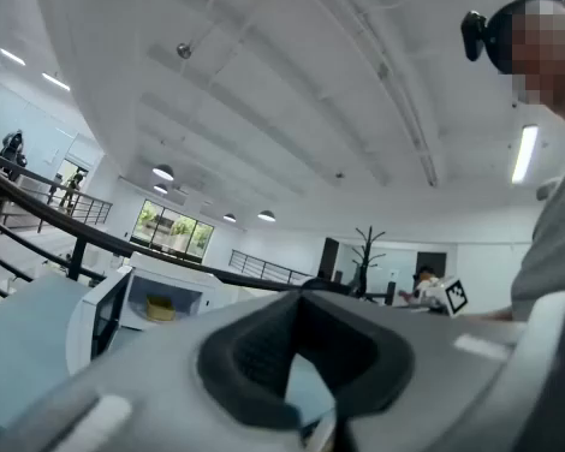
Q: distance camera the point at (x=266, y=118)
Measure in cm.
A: about 337.3 centimetres
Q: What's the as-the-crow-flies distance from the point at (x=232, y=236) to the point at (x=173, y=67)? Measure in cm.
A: about 614.7 centimetres
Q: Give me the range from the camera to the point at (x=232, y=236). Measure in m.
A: about 7.486 metres
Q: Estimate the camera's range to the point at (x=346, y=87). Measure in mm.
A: about 2129 millimetres
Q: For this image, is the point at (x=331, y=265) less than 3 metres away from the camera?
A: no
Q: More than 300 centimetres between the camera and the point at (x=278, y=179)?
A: yes
